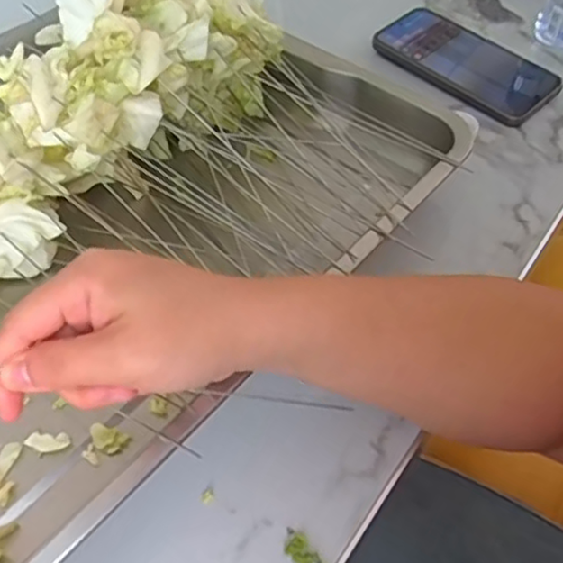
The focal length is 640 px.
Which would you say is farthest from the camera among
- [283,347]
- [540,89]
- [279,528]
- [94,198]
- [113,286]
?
[540,89]

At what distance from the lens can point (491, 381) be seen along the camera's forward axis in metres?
0.326

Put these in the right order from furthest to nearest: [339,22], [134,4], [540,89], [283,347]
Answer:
1. [339,22]
2. [540,89]
3. [134,4]
4. [283,347]

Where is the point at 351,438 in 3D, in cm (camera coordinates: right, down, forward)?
(4.0, 9.0, 38.2)

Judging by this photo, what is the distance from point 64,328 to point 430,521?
0.373 m

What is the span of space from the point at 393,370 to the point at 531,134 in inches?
11.90

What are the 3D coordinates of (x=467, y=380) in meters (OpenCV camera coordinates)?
(0.092, 0.048, 0.327)

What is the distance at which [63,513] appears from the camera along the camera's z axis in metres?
0.363

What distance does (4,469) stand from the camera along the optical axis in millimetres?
374

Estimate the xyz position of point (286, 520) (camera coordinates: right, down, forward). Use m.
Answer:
(0.003, 0.128, 0.360)

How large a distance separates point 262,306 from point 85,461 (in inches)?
6.38

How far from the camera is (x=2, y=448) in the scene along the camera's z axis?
38.0 cm

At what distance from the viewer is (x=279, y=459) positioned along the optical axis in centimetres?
37.2

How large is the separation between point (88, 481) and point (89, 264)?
15.3 cm

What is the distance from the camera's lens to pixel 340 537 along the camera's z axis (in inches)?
14.14

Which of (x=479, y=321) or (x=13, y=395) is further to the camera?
(x=479, y=321)

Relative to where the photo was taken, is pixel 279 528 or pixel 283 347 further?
pixel 279 528

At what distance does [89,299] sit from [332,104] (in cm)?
29.1

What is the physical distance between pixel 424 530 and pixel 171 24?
43.3cm

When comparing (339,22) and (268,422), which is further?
(339,22)

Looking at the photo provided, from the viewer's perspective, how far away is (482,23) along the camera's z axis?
643 millimetres

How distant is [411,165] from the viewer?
1.633ft

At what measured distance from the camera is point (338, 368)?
0.328 meters
